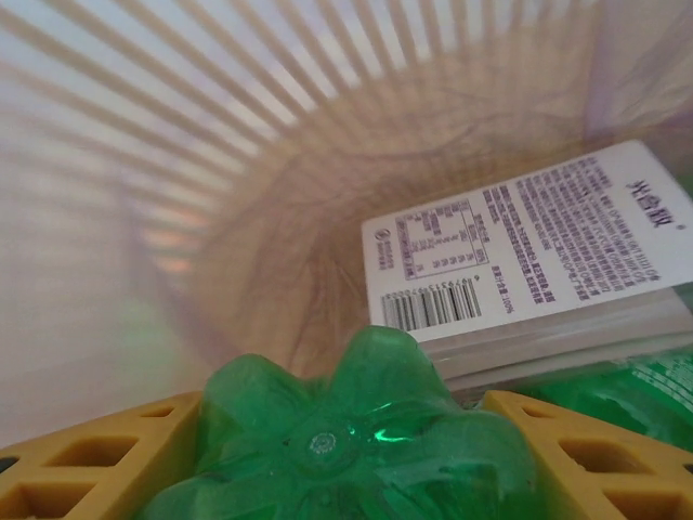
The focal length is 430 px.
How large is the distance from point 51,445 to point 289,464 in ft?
0.125

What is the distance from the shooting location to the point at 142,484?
6.2cm

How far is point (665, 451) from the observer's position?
0.215 ft

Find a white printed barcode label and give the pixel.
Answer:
(520, 259)

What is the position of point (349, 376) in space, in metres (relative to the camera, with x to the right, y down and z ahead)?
(0.001, 0.022, 0.079)

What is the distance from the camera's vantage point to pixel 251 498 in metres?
0.061

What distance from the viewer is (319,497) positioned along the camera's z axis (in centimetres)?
6.1

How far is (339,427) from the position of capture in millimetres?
70

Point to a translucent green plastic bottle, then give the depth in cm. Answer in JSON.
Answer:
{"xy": [357, 432], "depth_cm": 6.9}

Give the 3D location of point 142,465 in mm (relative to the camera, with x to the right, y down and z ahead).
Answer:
(-30, 31, 63)

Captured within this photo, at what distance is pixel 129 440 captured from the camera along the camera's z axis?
71mm

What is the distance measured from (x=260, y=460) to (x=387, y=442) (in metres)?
0.020

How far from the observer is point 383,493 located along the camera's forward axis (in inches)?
2.40

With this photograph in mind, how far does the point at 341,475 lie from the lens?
0.064 m

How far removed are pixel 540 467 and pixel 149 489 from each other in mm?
59
